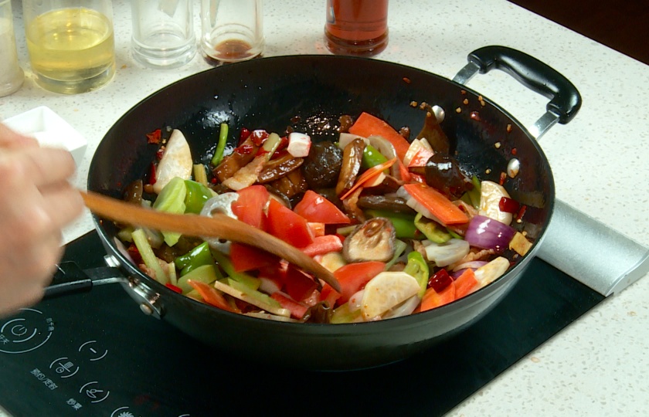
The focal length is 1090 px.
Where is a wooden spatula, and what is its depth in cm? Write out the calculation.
Location: (204, 230)
Endpoints: (81, 195), (338, 283)
Size in pixels = √((338 − 81)² + (283 − 195)²) = 272 px
Actual size ≈ 16.3 cm
Distance from the camera = focal length × actual size / size in pixels = 1090 × 16.3 / 272 = 65.3 cm
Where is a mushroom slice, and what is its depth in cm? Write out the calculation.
Location: (174, 161)
Endpoints: (159, 193), (184, 135)
Size in pixels = √((184 − 159)² + (193 − 135)²) = 63 px
Actual size ≈ 4.7 cm
Distance from the camera = focal length × actual size / size in pixels = 1090 × 4.7 / 63 = 81.3 cm
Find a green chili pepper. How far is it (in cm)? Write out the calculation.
Location: (171, 205)
Endpoints: (168, 245), (174, 177)
Size in pixels = √((174 − 168)² + (245 − 177)²) = 68 px
Actual size ≈ 4.9 cm
Distance from the camera = focal length × actual size / size in pixels = 1090 × 4.9 / 68 = 78.5 cm
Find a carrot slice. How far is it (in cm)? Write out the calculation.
Location: (436, 204)
Endpoints: (404, 184), (467, 222)
Size in pixels = √((467 − 404)² + (222 − 184)²) = 74 px
Actual size ≈ 5.4 cm
Distance from the camera = focal length × actual size / size in pixels = 1090 × 5.4 / 74 = 79.5 cm
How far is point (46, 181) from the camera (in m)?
0.552
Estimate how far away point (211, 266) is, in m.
0.740
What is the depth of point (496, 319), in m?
0.733
